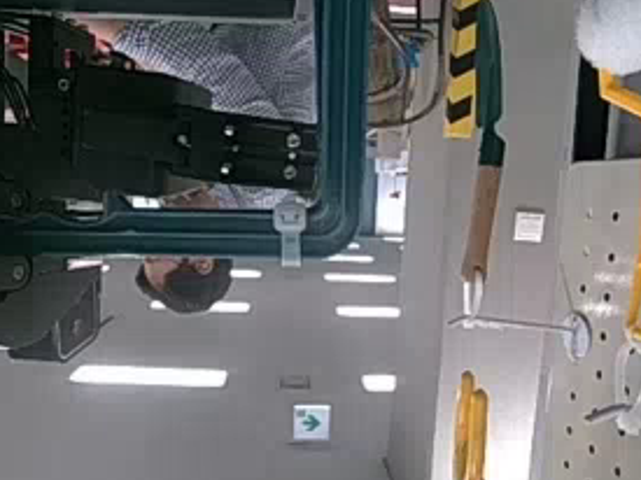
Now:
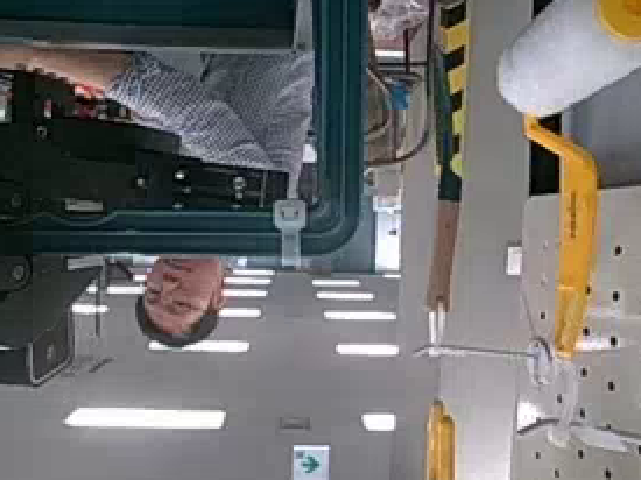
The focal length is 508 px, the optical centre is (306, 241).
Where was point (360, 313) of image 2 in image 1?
[360, 275]
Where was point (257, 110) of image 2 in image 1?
[268, 66]
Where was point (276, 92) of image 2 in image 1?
[287, 47]
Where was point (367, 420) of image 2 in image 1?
[367, 381]
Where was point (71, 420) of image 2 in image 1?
[74, 377]
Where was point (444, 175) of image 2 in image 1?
[485, 138]
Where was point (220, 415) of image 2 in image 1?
[221, 374]
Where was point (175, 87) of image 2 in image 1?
[185, 39]
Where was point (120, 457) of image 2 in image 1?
[123, 413]
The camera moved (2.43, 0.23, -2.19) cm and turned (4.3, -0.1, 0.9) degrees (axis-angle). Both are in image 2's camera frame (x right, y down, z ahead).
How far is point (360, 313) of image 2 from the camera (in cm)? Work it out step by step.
Same point in image 1: (360, 275)
Lens distortion: small
Corrected for the turn = (360, 275) rotated by (-4.3, 0.1, -0.9) degrees = (362, 313)
Disparity in x = 362 - 360 = 2 px, too small to triangulate
Estimated depth: about 400.1 cm
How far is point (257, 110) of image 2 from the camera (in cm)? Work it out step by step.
Same point in image 1: (268, 66)
Lens distortion: small
Corrected for the turn = (268, 66) rotated by (-4.3, 0.1, -0.9) degrees = (267, 108)
Disparity in x = 267 - 257 = 10 px
Pixels from centre = 267 - 306 = -39 px
Depth = (focal length * move right - pixels from centre * move ahead) / disparity = (508 * 2.43 - (-39) * (-2.19)) / 10 = (1234.44 - 85.41) / 10 = 1149.03 / 10 = 114.9 cm
